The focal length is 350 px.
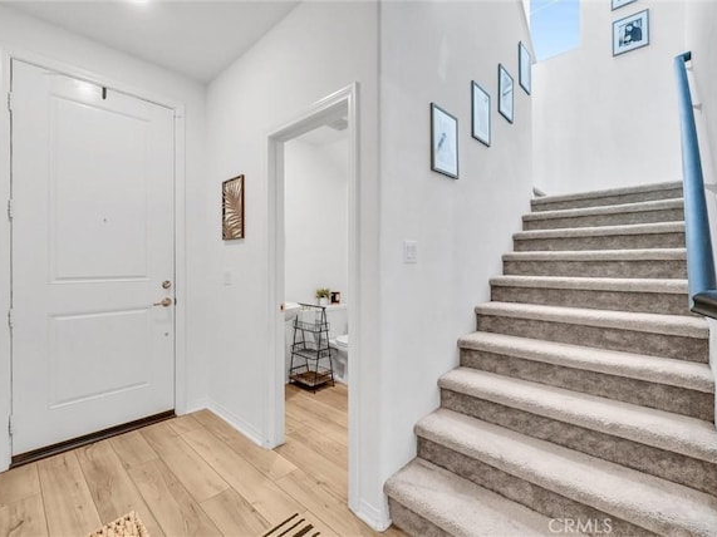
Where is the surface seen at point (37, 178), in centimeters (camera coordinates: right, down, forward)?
(-195, -54, 206)

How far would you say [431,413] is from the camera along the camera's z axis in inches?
75.5

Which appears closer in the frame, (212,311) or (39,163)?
(39,163)

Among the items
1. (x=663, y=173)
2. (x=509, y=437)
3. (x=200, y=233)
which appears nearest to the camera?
(x=509, y=437)

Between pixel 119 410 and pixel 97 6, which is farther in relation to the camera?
pixel 119 410

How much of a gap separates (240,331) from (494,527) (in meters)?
1.86

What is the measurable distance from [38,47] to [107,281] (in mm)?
1489

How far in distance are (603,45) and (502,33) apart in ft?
6.37

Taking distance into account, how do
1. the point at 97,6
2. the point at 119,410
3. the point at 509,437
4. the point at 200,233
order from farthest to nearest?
the point at 200,233, the point at 119,410, the point at 97,6, the point at 509,437

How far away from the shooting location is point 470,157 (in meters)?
2.29

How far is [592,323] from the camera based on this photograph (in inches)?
74.9

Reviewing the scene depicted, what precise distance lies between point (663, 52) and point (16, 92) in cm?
538

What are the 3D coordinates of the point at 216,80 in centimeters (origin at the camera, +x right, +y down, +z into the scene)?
(-113, -150, 276)

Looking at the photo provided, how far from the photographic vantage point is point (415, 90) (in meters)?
1.79

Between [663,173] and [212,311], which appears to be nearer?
[212,311]

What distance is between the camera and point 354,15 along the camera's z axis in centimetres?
169

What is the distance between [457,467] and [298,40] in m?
2.44

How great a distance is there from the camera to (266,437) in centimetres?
225

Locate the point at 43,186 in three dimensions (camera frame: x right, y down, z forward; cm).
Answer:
(-193, -50, 208)

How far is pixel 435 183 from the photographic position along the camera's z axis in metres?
1.94

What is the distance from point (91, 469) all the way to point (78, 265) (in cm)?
124

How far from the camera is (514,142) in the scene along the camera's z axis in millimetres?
3022

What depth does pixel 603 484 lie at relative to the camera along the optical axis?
134 cm
